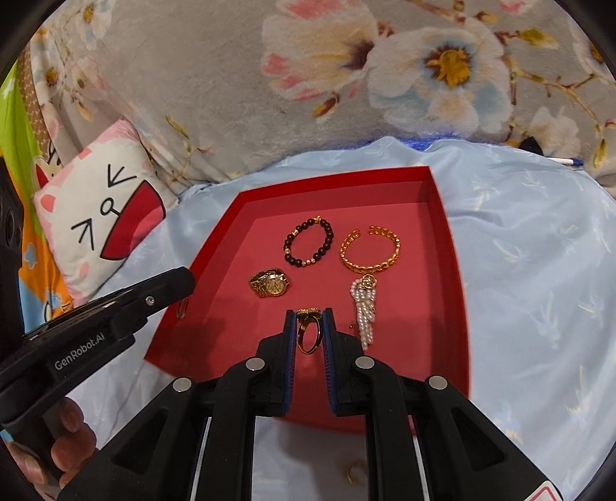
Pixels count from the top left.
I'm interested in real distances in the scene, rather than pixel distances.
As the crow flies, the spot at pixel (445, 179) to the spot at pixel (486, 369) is 21 cm.
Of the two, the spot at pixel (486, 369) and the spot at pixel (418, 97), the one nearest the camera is the spot at pixel (486, 369).
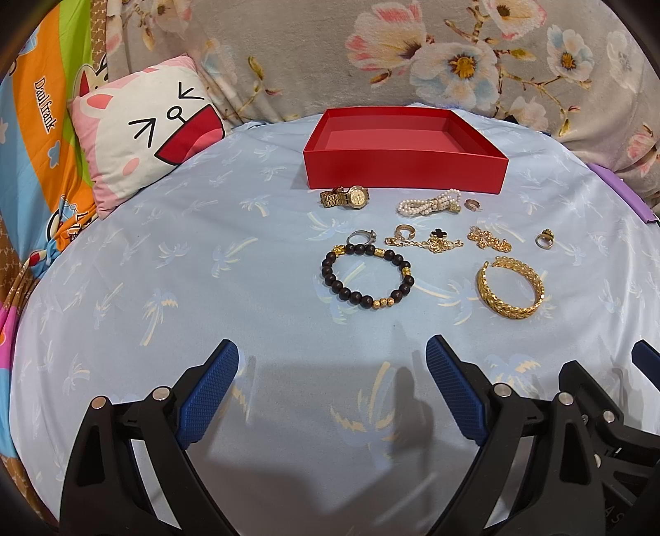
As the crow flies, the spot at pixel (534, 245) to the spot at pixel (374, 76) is 50 cm.
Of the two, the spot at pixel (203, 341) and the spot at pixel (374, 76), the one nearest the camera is the spot at pixel (203, 341).
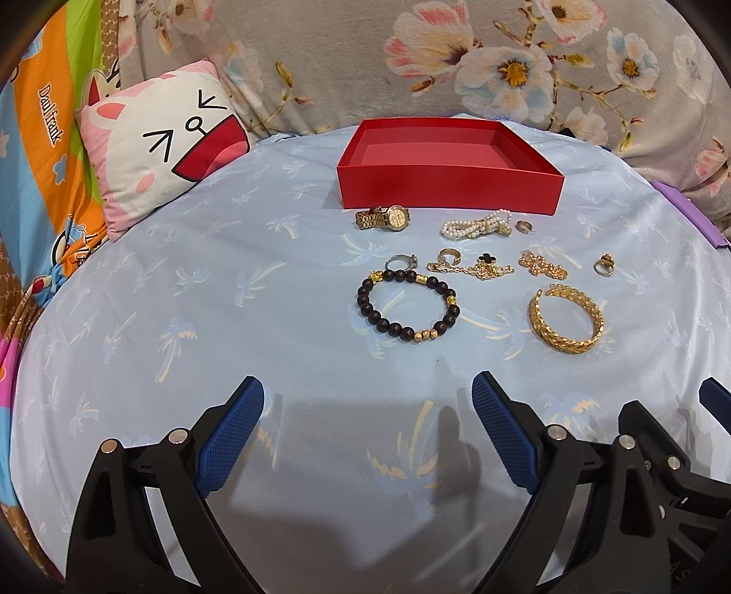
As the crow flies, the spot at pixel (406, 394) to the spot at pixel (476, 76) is 59 cm.
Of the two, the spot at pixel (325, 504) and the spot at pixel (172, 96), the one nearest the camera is the spot at pixel (325, 504).
